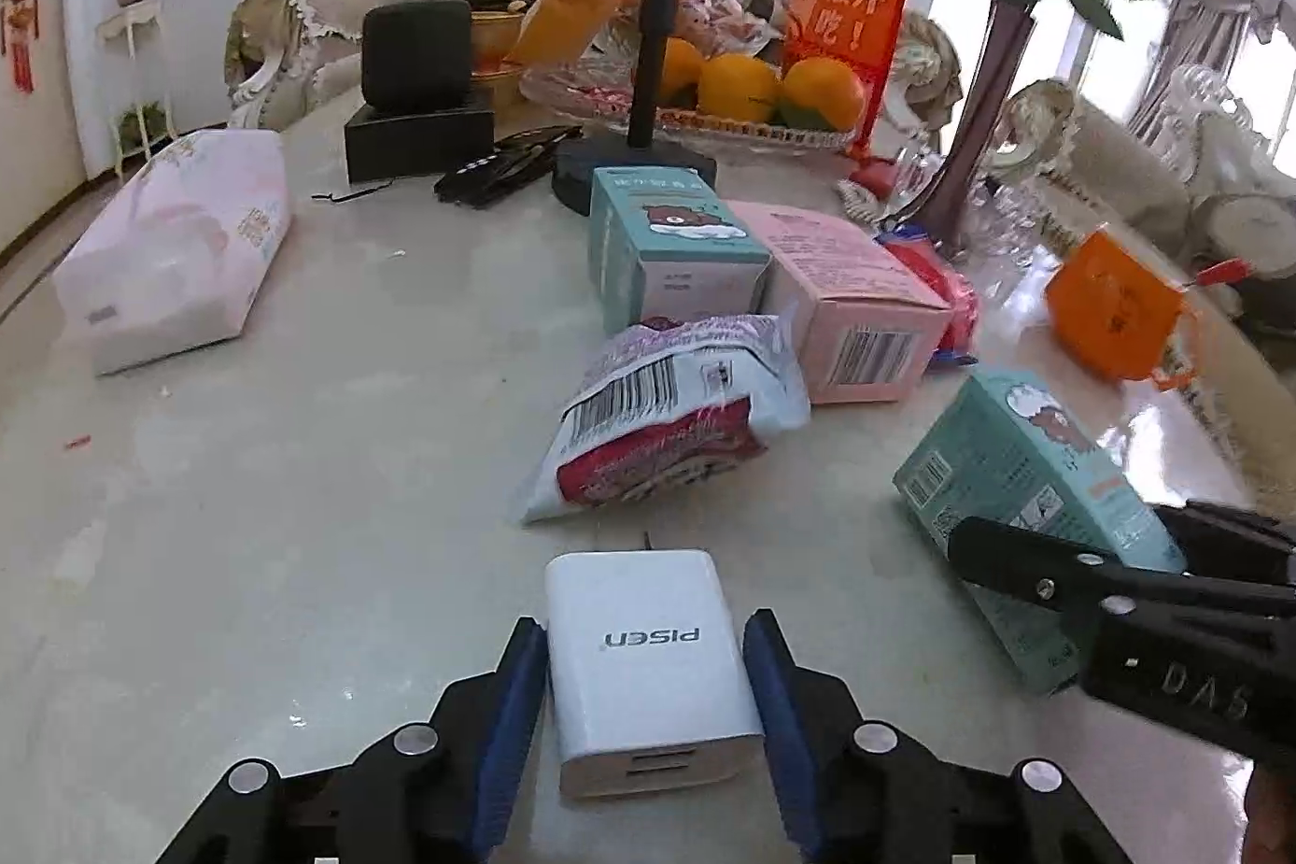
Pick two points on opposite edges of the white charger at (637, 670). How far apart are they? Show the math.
Real span ~ 3.5 cm
Opposite edges: (551, 678), (741, 661)
Span in pixels = sqrt((741 - 551)**2 + (678 - 661)**2) = 191 px
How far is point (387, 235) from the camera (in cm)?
25.2
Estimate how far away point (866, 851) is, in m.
0.061
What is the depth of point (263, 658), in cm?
11.5
